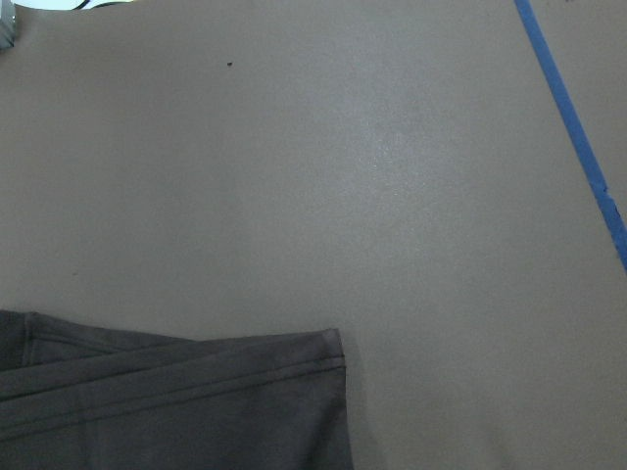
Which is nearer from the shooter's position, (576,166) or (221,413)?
(221,413)

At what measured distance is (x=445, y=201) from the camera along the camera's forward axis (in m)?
0.28

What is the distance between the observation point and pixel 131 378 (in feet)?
0.84

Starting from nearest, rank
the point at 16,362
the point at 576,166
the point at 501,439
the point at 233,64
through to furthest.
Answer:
the point at 501,439 < the point at 16,362 < the point at 576,166 < the point at 233,64

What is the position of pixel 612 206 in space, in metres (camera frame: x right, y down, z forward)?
(0.181, -0.017, 0.274)

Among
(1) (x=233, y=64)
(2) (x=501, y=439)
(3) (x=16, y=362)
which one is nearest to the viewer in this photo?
(2) (x=501, y=439)

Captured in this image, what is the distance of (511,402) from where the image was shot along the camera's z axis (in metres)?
0.24

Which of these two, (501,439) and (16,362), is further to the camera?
(16,362)

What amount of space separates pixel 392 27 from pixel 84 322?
0.942 feet

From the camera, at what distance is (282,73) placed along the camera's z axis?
0.32 m

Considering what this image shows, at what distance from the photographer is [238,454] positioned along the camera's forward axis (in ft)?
0.79

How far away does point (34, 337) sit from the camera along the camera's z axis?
26.8 centimetres

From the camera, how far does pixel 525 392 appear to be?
242mm

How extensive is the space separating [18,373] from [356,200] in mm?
224

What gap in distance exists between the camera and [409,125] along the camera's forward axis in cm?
30.2

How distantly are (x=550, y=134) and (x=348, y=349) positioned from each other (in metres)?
0.19

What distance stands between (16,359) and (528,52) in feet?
1.26

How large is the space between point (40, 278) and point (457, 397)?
10.10 inches

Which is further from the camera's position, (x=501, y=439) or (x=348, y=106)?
(x=348, y=106)

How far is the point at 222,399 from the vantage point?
250 millimetres

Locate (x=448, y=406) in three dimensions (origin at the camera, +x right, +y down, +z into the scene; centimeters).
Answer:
(7.1, 9.3, 24.2)

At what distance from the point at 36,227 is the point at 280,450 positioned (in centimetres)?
20.8

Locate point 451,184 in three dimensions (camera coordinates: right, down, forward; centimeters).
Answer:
(8.6, -3.1, 28.6)
